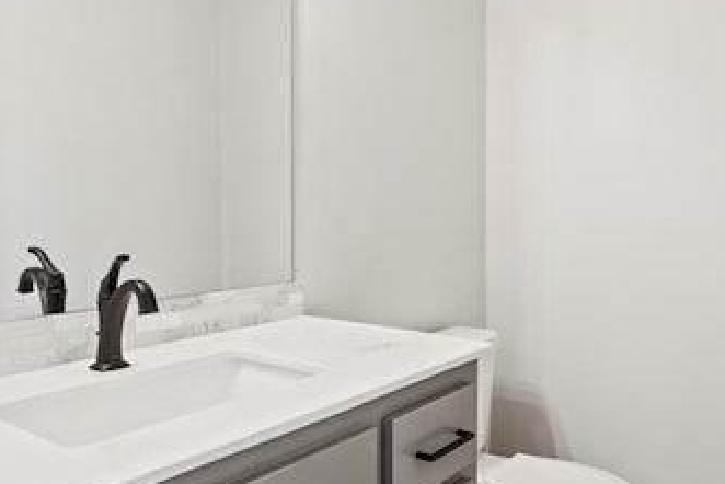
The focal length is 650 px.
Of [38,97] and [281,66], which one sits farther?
[281,66]

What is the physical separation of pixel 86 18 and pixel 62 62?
109mm

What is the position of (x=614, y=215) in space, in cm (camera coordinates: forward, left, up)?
(210, -85, 9)

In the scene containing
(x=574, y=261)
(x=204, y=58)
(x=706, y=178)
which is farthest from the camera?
(x=574, y=261)

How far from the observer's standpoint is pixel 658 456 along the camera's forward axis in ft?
6.74

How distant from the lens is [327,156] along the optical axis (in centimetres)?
182

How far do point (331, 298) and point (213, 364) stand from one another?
0.53 metres

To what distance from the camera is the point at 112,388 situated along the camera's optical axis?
48.9 inches

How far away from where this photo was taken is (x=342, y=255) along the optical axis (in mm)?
1891

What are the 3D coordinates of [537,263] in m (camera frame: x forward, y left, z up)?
(2.31, -0.64, -0.08)

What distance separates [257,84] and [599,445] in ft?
5.32

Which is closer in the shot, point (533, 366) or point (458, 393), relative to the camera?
point (458, 393)

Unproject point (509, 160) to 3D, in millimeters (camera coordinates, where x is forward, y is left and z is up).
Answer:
(2360, -555, 305)

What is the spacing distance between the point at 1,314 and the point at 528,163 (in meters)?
1.66

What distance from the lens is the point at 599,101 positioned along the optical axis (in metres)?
2.09

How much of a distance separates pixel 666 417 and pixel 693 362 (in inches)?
8.2

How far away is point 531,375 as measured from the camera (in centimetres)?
235

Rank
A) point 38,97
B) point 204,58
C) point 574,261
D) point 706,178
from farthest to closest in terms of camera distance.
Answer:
point 574,261 > point 706,178 > point 204,58 > point 38,97

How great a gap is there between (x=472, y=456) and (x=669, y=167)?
46.2 inches

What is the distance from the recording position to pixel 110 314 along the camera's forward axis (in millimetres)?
1309

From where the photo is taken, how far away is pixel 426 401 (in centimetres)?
124

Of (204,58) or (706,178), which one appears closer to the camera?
(204,58)

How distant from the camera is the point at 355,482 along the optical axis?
1083mm
